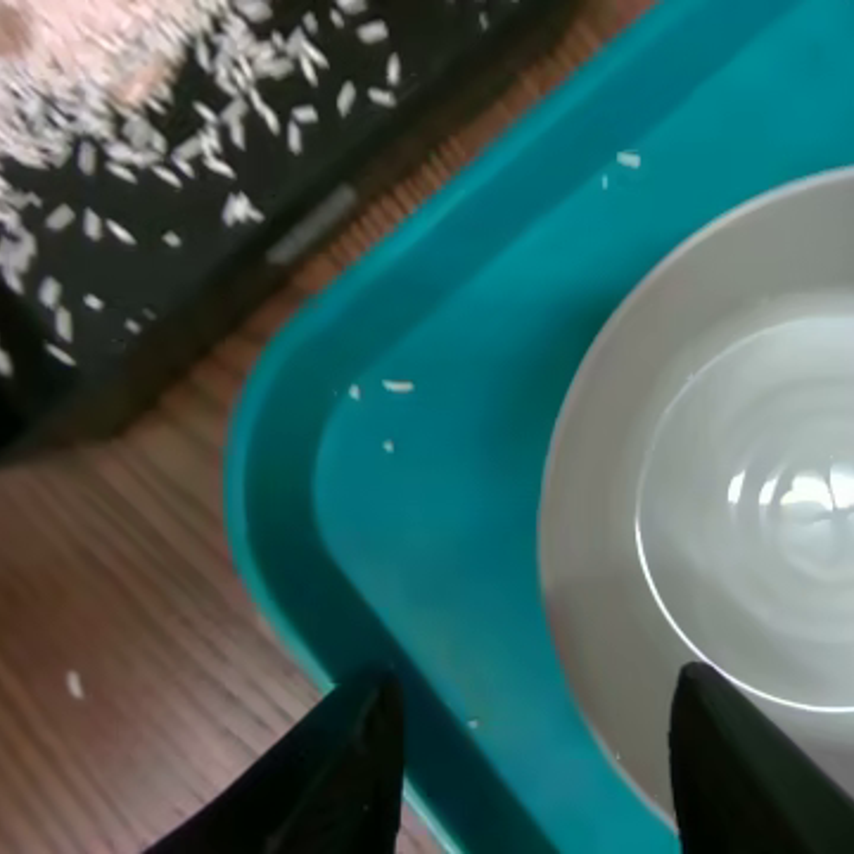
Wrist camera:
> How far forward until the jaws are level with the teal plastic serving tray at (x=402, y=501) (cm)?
8.1 centimeters
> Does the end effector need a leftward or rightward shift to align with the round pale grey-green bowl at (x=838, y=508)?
right
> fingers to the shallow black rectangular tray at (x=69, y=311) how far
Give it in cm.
15.4 centimeters
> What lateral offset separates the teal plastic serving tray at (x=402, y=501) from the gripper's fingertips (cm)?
left: 3.0 centimeters
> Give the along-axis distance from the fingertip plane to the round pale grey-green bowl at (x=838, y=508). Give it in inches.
2.8 inches
